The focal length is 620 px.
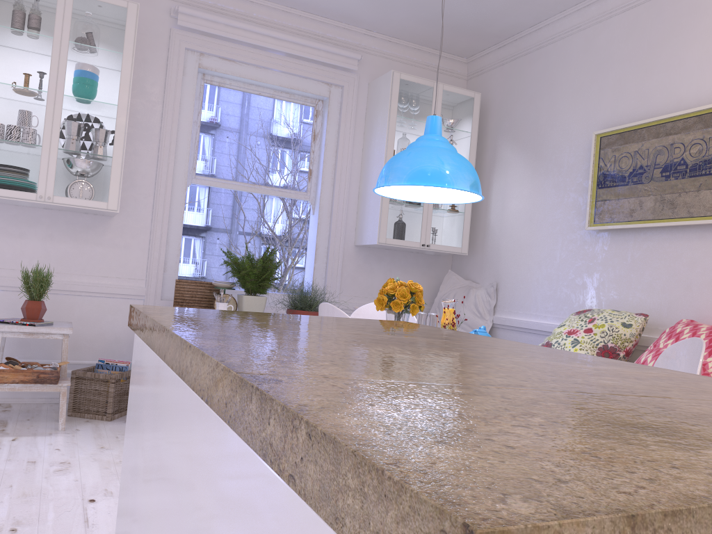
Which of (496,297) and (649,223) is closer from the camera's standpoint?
(649,223)

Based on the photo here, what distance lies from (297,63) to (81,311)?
2.37m

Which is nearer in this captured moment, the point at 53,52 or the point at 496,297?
the point at 53,52

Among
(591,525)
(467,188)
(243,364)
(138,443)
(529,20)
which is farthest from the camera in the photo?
(529,20)

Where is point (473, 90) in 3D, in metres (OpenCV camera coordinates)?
(1.01, -1.51, 5.27)

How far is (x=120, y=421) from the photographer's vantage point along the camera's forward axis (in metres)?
3.62

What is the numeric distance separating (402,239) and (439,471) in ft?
14.4

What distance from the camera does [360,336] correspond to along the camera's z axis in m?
0.98

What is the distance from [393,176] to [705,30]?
1.96 metres

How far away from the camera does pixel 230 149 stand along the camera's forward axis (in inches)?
182

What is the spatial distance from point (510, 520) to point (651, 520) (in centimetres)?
7

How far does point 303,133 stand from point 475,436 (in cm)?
469

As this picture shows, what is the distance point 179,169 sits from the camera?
172 inches

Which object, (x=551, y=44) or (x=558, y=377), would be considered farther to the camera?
(x=551, y=44)

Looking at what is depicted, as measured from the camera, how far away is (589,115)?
405 cm

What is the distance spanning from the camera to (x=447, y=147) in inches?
120

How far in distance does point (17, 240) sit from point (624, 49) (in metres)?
4.00

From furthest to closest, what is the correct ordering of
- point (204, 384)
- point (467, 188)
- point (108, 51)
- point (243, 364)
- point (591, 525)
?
point (108, 51), point (467, 188), point (204, 384), point (243, 364), point (591, 525)

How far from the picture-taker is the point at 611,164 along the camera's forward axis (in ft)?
12.4

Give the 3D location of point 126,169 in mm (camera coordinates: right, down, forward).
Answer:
(-1554, -661, 4171)

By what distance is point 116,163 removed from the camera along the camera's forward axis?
3.77 metres

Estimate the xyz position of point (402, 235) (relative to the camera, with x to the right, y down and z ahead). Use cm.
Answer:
(35, -24, 465)

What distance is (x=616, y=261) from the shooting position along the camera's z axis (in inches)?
148
